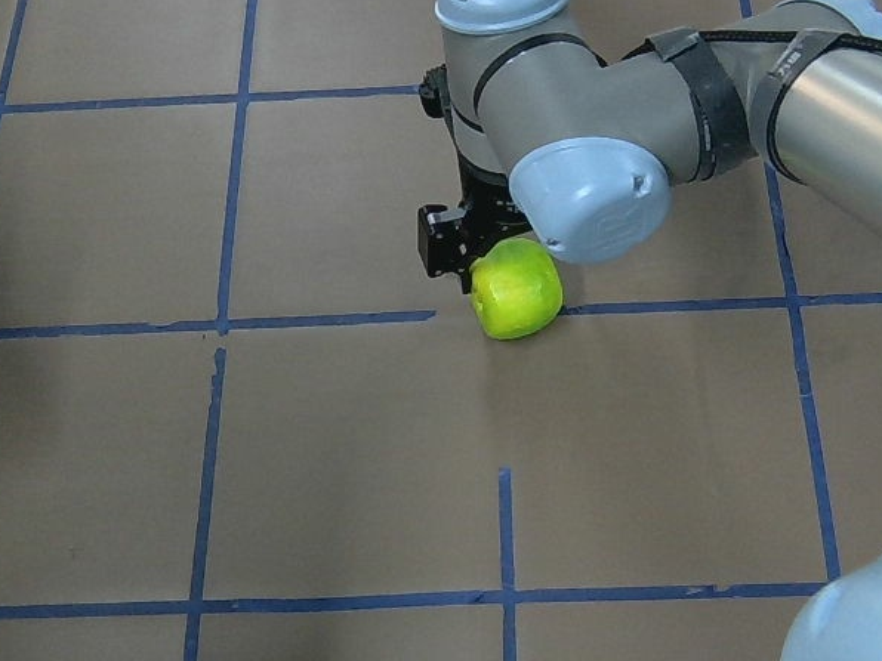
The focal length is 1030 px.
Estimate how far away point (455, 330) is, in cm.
87.7
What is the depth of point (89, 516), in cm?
83.0
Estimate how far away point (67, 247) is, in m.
0.938
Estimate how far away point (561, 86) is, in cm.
54.9
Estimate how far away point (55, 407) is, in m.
0.870
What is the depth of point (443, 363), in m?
0.867
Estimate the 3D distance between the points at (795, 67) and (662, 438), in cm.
38.2
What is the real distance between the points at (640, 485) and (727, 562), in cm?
8.7
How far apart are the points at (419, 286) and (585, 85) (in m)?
0.379
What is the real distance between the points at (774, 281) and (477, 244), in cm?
26.7
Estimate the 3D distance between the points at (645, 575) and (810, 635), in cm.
54.2
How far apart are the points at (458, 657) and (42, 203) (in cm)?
55.9
